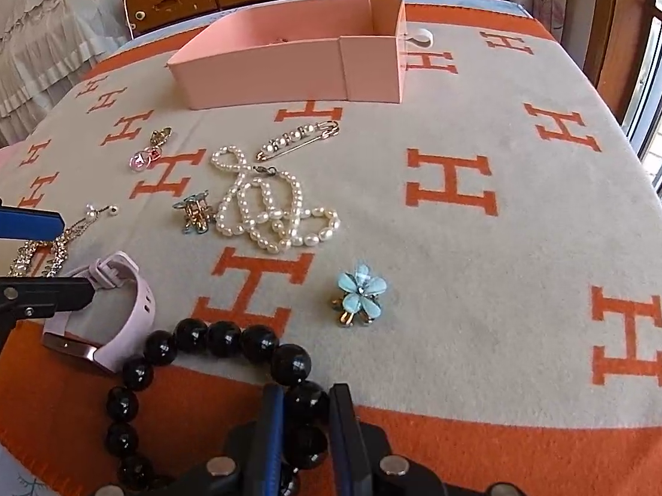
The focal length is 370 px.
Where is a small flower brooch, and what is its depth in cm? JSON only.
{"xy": [361, 288], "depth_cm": 13.7}
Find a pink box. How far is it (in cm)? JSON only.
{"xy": [334, 48], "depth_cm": 18.9}
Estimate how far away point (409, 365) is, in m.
0.131
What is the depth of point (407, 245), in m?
0.157
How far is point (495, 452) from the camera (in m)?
0.108
